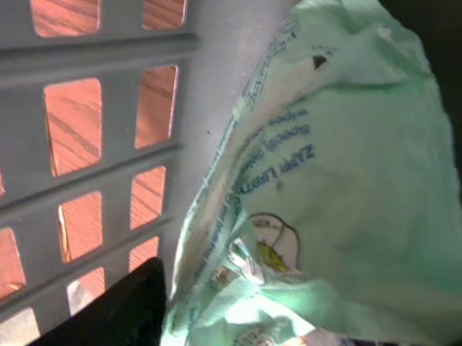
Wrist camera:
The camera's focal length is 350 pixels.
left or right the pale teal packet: right
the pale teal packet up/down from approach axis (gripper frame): up by 3.1 cm
